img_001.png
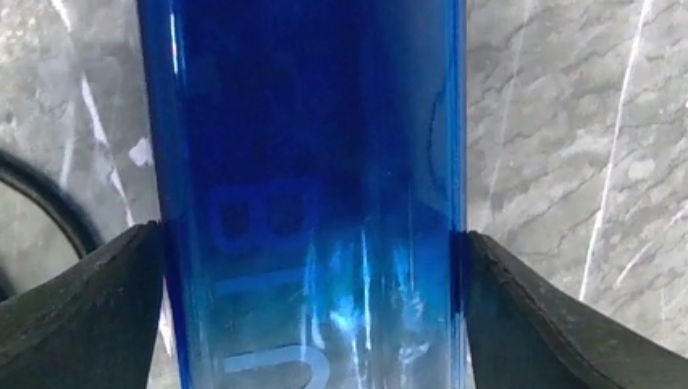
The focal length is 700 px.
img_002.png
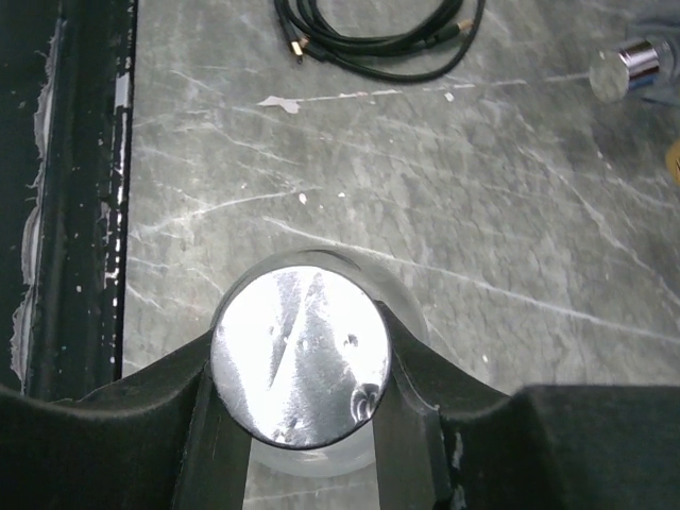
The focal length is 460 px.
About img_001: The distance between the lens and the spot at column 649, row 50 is 21.0 centimeters.
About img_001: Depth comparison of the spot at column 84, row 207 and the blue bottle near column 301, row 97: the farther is the spot at column 84, row 207.
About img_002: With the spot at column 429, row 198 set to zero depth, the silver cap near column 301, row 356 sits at -26.0 centimeters.
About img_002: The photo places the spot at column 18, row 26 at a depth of 38.7 centimeters.
